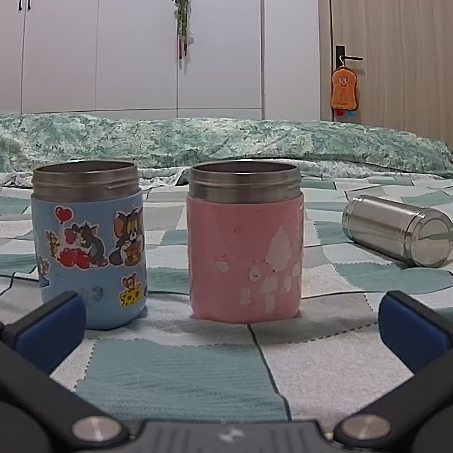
Query: A crop window is centered on the pink cup at pixel <246, 242>. To re-center it on the blue cartoon cup at pixel <89, 245>, which way should it slide, left or right?
Result: Left
Query: To stack the bare steel cup at pixel <400, 230> on top of the pink cup at pixel <246, 242>, which way across the picture must the bare steel cup at pixel <400, 230> be moved, left or right?
Result: Left
Query: When swapping the bare steel cup at pixel <400, 230> and the blue cartoon cup at pixel <89, 245>, which object travels toward the left of the frame: the blue cartoon cup at pixel <89, 245> or the bare steel cup at pixel <400, 230>?
Result: The bare steel cup
Query: Does reaching the blue cartoon cup at pixel <89, 245> with the camera take a longer move than reaching the bare steel cup at pixel <400, 230>?
Result: No
Query: Assuming identical actual sizes, which would cover fewer pixels: the bare steel cup at pixel <400, 230> or the pink cup at pixel <246, 242>?
Result: The bare steel cup
